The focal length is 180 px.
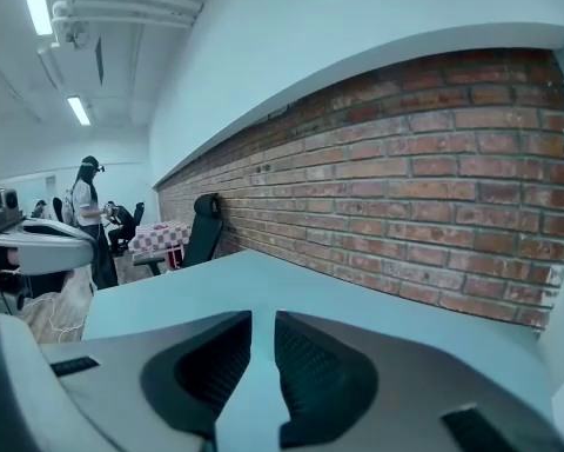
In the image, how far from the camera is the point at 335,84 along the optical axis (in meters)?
0.49

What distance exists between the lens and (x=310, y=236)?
69.7 cm

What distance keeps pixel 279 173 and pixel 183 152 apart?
104.0 centimetres

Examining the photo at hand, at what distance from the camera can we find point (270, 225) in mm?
858

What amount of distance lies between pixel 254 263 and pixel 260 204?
0.30 meters

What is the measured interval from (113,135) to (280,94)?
15.665 feet

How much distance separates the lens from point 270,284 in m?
0.63

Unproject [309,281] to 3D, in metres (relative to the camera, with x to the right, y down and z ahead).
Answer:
(0.102, 0.204, 0.632)

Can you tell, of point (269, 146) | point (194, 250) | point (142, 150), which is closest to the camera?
point (269, 146)

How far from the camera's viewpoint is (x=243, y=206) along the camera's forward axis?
39.36 inches

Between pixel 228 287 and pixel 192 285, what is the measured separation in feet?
0.49

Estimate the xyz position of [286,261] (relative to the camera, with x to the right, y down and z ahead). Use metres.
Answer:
(0.020, 0.167, 0.818)

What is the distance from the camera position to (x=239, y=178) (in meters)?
0.99

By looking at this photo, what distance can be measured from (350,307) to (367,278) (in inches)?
5.01

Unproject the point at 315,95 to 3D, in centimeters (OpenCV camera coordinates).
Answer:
(12.9, -46.9, 55.1)

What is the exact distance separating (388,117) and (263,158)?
0.56 meters

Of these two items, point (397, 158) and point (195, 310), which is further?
point (195, 310)

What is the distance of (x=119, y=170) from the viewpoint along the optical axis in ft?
9.97

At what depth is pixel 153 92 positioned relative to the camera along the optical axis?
2.16 m

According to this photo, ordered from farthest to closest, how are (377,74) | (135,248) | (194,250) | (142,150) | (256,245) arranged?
(142,150) → (135,248) → (194,250) → (256,245) → (377,74)

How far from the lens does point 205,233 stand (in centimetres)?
111.3

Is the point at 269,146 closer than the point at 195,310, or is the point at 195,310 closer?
the point at 195,310

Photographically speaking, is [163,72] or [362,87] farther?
[163,72]
